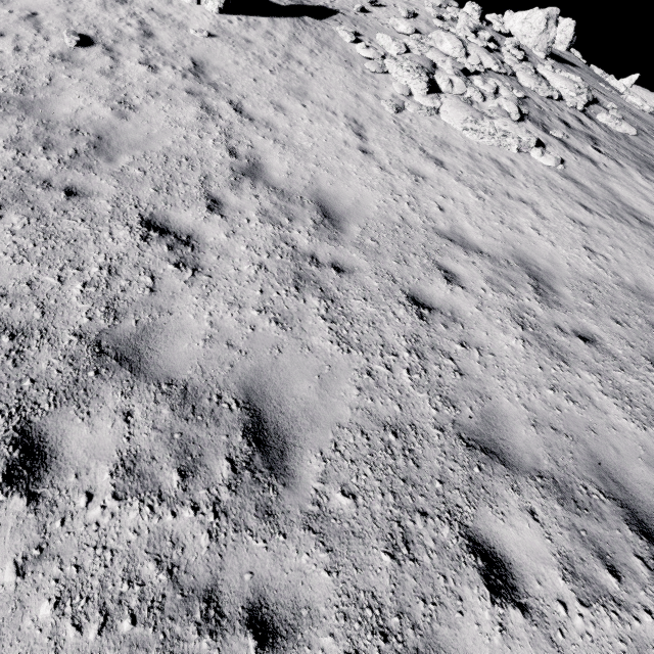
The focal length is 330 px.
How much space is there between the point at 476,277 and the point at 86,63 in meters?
9.43

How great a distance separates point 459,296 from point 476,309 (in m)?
0.33

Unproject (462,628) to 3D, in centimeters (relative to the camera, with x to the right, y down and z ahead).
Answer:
(108, 242, 262)

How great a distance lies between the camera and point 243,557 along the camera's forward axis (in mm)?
2607

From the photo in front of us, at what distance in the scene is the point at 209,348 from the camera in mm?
3773

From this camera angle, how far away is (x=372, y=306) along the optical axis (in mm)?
4766

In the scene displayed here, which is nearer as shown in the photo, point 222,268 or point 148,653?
point 148,653

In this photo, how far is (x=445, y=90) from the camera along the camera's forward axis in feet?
36.4

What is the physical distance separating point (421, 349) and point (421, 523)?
2.11 meters

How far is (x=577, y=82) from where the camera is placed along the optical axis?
15.6 meters

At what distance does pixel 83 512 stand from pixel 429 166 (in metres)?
8.88

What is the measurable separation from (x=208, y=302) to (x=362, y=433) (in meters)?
2.48

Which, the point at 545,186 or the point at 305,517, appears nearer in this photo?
the point at 305,517

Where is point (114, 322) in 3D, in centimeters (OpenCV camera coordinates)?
(-242, -5, 373)

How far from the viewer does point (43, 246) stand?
4168 millimetres

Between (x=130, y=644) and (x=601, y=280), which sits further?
(x=601, y=280)

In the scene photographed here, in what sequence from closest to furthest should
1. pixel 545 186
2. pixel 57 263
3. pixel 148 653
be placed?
pixel 148 653 → pixel 57 263 → pixel 545 186

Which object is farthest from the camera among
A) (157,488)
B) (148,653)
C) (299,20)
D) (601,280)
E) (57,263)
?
(299,20)

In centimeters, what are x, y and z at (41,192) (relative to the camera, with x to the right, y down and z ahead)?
(-413, -194, 473)

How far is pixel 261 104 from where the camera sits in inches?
308

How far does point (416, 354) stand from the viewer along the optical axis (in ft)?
14.4

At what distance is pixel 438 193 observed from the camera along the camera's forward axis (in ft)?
24.2

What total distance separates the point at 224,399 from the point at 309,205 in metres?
3.99
